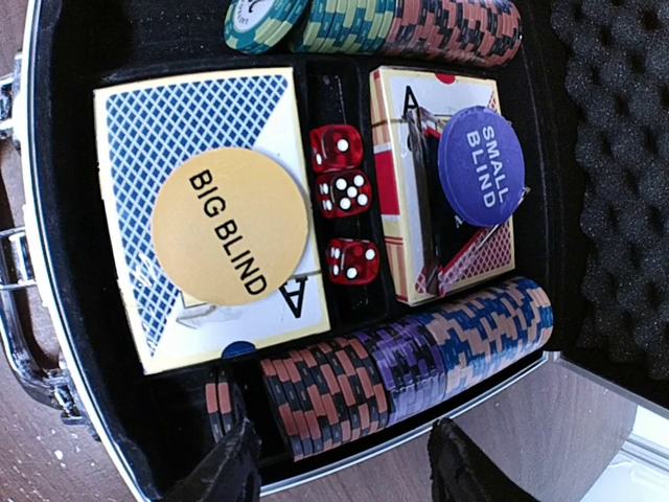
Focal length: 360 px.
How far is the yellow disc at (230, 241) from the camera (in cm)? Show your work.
True size ≈ 4.6 cm
Opposite edges: (230, 149), (230, 304)
Size in the image = 304 − 149 = 155 px
Distance = focal length × true size / size in the image = 360 × 4.6 / 155 = 10.7 cm
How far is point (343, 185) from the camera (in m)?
0.121
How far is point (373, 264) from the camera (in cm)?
12.9
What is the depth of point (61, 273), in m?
0.073
